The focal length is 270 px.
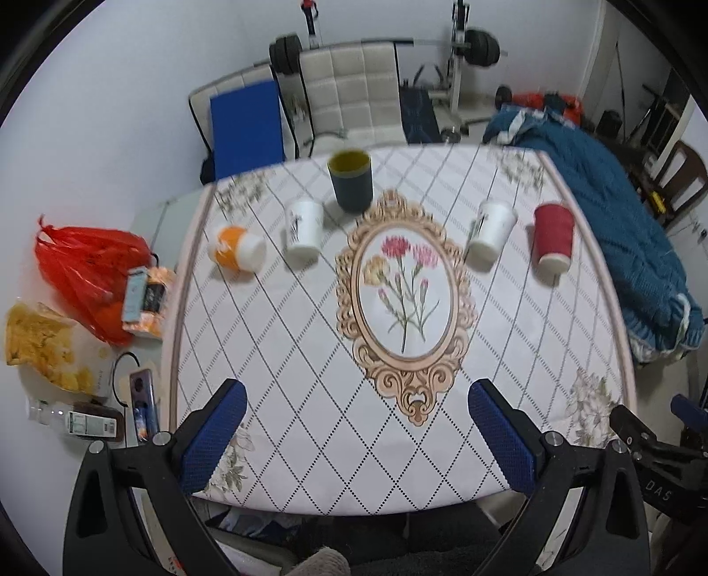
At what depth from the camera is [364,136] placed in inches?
41.60

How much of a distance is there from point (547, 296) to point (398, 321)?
0.276m

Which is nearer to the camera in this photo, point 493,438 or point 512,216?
point 493,438

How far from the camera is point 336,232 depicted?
1.595ft

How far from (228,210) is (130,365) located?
419mm

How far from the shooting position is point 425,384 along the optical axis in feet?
1.214

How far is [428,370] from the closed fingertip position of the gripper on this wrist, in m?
0.278

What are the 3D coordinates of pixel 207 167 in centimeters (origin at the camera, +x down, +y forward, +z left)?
(-59.0, 97.5, 66.7)

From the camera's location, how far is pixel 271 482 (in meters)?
0.330

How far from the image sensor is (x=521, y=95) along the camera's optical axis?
1.497 metres

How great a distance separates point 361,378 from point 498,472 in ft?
0.866

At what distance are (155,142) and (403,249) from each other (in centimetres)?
96.4

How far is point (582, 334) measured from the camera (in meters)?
0.358

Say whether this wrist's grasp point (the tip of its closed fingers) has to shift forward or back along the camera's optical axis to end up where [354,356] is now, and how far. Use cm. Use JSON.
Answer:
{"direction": "forward", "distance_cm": 26.8}

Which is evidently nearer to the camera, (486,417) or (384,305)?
(486,417)

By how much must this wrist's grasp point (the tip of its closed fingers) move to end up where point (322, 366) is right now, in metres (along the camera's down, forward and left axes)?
(0.066, 0.267, 0.051)

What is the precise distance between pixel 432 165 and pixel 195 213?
1.880 feet

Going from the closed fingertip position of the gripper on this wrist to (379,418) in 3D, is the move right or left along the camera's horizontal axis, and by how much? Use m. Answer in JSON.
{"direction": "right", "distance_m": 0.033}

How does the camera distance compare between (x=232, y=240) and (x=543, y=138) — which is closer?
(x=232, y=240)

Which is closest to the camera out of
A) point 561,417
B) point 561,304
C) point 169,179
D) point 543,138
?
point 561,417

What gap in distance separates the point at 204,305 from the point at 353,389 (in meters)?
0.321

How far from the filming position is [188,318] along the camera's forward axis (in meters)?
0.453

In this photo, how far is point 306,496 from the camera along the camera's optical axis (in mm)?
319

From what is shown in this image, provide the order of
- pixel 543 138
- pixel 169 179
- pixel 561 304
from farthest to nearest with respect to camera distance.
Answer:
1. pixel 543 138
2. pixel 169 179
3. pixel 561 304

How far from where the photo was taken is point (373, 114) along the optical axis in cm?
101.8

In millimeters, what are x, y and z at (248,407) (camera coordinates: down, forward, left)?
(172, 381, 171)

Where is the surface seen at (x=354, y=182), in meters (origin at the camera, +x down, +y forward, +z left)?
(-0.194, 0.419, 0.003)
